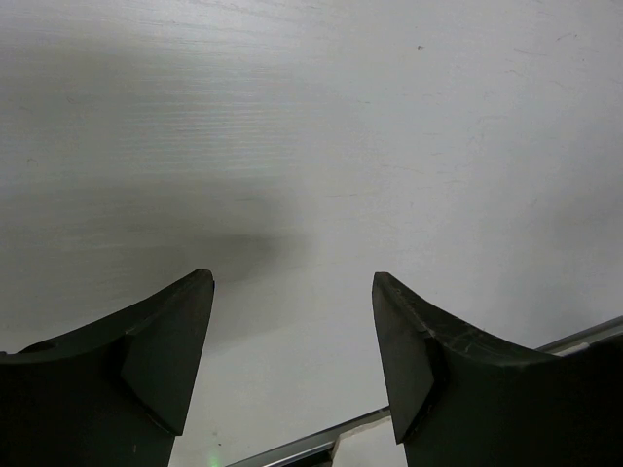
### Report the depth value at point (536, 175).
Close to 26.6 cm.

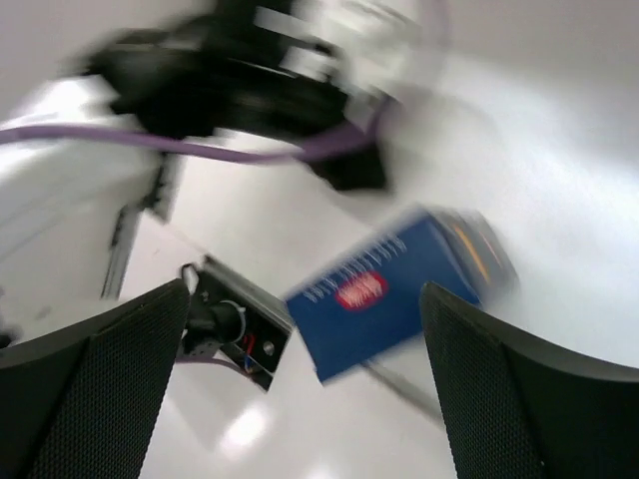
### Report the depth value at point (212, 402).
Close to 65.0 cm.

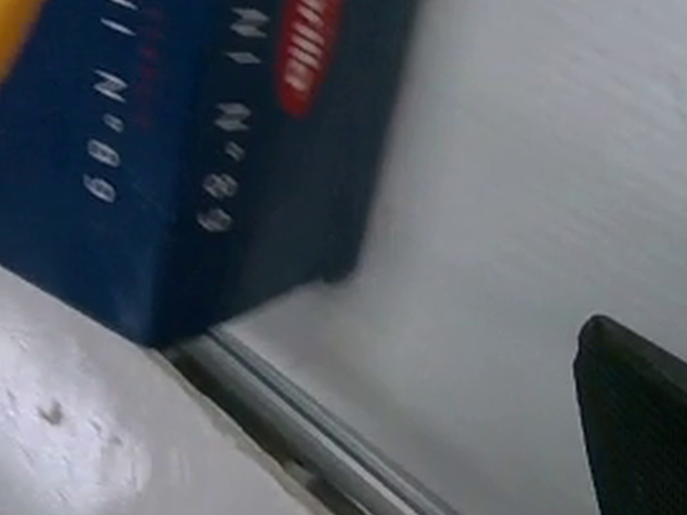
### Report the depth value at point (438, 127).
Close to 23.5 cm.

